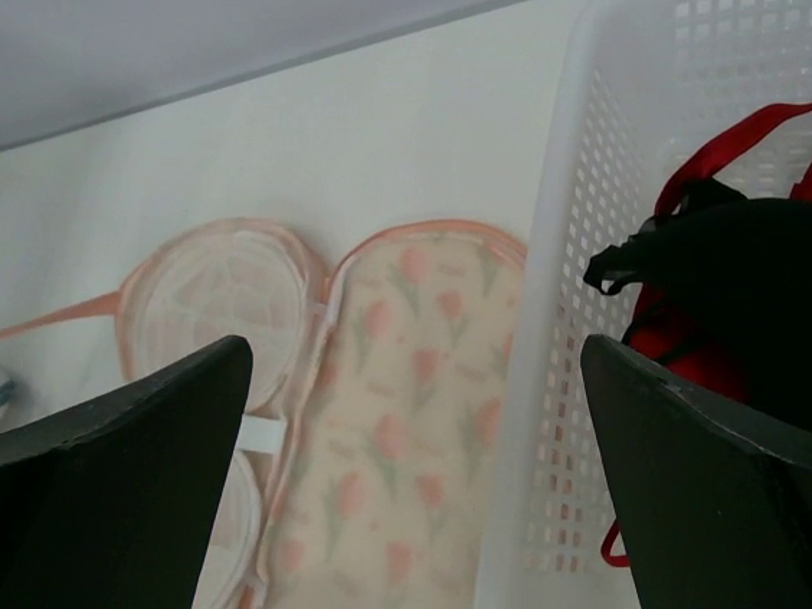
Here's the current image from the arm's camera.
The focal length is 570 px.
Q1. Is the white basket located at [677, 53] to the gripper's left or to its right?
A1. right

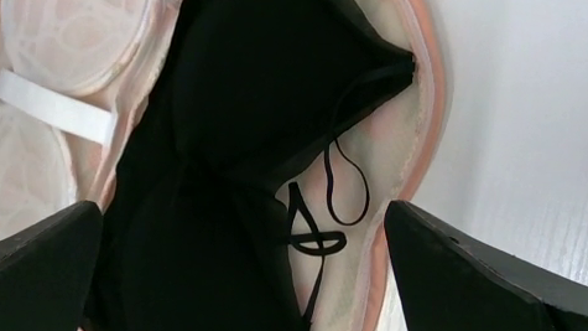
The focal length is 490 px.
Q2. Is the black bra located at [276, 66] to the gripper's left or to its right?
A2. right

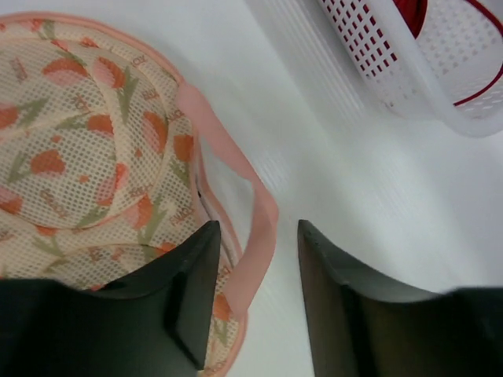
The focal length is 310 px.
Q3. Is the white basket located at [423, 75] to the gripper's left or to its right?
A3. right

